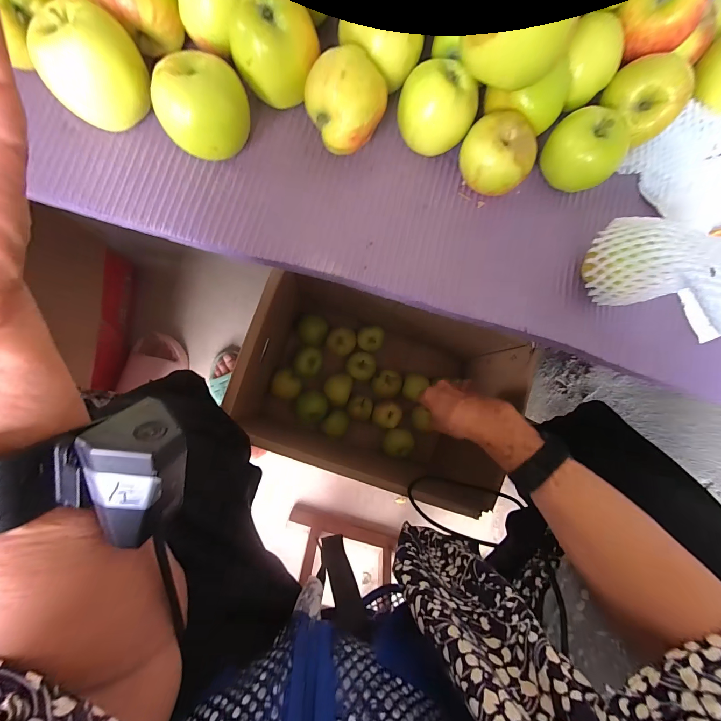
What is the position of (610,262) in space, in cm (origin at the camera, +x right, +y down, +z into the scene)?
(20.4, -8.0, 25.5)

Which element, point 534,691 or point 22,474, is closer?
point 22,474

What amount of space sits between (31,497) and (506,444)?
331mm

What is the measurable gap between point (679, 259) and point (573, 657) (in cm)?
34.0

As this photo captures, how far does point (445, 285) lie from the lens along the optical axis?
275mm

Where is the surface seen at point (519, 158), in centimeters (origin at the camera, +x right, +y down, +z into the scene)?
(12.7, -16.2, 25.0)

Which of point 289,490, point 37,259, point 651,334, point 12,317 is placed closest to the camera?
point 12,317

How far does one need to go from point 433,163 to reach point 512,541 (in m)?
0.439

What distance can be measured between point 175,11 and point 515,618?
508 millimetres

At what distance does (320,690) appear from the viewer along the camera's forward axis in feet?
0.652

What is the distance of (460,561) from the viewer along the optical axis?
28.3 cm

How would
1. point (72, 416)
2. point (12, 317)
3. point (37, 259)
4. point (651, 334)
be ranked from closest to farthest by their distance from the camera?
point (12, 317), point (72, 416), point (651, 334), point (37, 259)

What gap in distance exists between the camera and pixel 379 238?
27.2cm

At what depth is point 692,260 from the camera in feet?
0.726

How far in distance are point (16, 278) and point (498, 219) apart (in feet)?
1.079

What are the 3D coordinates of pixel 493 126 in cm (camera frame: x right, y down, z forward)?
(10.5, -18.5, 24.7)

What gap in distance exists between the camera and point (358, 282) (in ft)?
0.856

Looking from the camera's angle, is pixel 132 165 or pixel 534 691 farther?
pixel 132 165

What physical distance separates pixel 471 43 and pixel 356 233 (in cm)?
14.6

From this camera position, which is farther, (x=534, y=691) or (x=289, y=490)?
(x=289, y=490)

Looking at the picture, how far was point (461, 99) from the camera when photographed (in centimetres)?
24.3

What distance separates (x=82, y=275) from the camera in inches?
18.28

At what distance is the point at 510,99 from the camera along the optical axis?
25.6 cm
